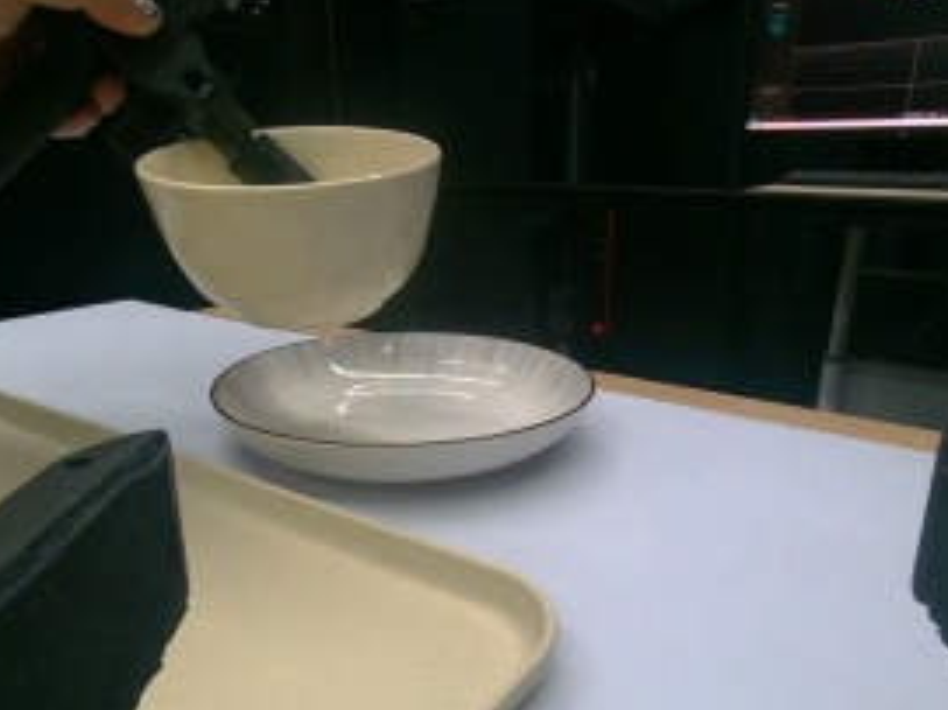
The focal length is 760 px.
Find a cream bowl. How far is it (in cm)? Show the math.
Location: (295, 225)
Endpoints: (159, 229), (428, 229)
Apparent size = 428 - 159 = 269 px
Actual size: about 10.5 cm
Depth = focal length * actual size / apparent size = 760 * 10.5 / 269 = 29.7 cm
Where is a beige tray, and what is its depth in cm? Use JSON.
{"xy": [316, 652], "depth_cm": 21.1}
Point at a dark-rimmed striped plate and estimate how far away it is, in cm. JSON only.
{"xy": [404, 403], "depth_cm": 41.3}
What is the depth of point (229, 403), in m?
0.346
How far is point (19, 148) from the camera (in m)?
0.311
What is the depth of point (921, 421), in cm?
154.9
